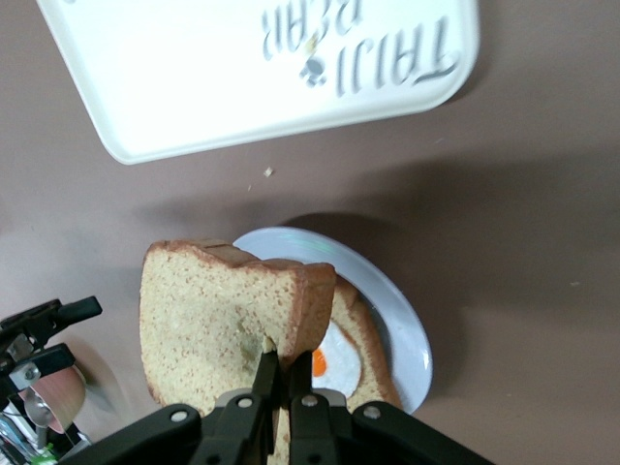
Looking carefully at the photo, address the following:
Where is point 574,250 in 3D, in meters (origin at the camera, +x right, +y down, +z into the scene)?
(0.162, 0.010, 0.230)

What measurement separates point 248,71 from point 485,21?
0.550ft

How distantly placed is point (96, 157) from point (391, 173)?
1.196ft

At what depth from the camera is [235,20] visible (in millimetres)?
275

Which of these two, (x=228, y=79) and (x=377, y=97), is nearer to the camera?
(x=377, y=97)

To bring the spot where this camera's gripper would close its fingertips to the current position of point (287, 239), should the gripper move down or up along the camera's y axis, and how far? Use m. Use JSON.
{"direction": "up", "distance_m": 0.055}

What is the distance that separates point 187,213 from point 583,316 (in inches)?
14.16

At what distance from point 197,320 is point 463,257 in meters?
0.19

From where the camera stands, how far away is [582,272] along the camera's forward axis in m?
0.23

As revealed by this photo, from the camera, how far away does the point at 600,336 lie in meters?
0.24

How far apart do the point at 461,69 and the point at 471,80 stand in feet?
0.03

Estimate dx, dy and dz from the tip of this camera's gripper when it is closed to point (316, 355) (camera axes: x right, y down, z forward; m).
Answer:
(0.014, 0.048, 0.168)

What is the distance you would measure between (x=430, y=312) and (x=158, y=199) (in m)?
0.31

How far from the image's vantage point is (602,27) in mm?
181

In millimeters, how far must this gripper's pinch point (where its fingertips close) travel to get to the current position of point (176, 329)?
63

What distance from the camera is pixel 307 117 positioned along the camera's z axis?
28.0 centimetres

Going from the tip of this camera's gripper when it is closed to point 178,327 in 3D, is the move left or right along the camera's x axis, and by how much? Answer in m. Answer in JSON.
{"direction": "left", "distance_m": 0.056}

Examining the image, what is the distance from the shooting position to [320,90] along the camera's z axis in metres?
0.27

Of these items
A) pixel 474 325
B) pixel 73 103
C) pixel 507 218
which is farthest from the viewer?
pixel 73 103

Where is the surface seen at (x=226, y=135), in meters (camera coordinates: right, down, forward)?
(-0.075, -0.086, 0.326)

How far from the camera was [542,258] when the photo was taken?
241mm

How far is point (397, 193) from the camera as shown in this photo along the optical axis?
273mm

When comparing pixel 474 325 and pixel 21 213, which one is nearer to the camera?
pixel 474 325

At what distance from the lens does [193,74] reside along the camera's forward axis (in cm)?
31.5

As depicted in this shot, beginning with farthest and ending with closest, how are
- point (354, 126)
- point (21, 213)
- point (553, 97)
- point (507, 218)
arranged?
point (21, 213)
point (354, 126)
point (507, 218)
point (553, 97)

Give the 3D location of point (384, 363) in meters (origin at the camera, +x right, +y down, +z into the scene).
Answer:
(0.060, 0.109, 0.314)

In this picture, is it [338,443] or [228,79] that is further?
[228,79]
